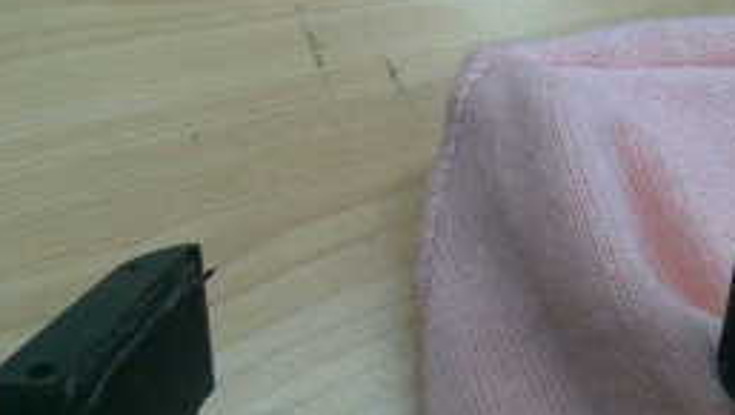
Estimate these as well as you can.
Q1. Depth estimate for the spot at pixel (x=67, y=173), please. [cm] A rough figure will do. Leave out the unit.
A1. 18

Q2. I need to know which of the spot at pixel (x=396, y=290) and the spot at pixel (x=642, y=387) is farther from the camera.
A2. spot at pixel (x=396, y=290)

Q3. If you measured from the camera, would the spot at pixel (x=281, y=376) or the spot at pixel (x=310, y=81) be closer?
A3. spot at pixel (x=281, y=376)

